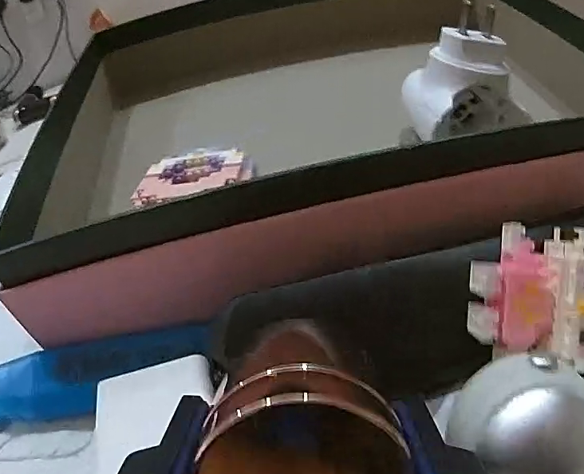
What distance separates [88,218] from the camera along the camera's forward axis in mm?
225

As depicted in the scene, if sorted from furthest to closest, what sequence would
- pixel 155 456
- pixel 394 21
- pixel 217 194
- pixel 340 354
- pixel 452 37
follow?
pixel 394 21 > pixel 452 37 > pixel 217 194 > pixel 340 354 > pixel 155 456

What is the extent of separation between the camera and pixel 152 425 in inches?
4.97

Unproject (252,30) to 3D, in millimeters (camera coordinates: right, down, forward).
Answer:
(-27, -144, 320)

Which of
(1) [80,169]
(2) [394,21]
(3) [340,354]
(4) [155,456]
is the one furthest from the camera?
(2) [394,21]

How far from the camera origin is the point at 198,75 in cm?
32.8

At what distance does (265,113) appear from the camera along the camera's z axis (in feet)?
0.915

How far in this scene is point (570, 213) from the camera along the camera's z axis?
6.13 inches

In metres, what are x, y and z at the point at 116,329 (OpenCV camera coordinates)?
(-0.062, 0.032, 0.163)

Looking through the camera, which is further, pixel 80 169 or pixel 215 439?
pixel 80 169

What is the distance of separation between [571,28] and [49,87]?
129.8 centimetres

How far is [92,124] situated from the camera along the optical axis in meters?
0.269

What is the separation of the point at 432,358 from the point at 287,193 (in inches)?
2.50

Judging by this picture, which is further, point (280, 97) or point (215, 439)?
point (280, 97)

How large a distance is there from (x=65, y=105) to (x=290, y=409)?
0.215 meters

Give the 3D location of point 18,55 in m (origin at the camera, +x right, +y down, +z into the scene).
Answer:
(-0.718, -0.497, 1.098)

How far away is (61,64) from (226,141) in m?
1.149

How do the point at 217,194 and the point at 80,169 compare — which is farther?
the point at 80,169

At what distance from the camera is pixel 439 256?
0.477 feet

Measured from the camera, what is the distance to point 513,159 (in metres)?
0.145

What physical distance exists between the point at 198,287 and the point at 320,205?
0.048 m

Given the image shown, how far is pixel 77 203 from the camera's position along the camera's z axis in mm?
218
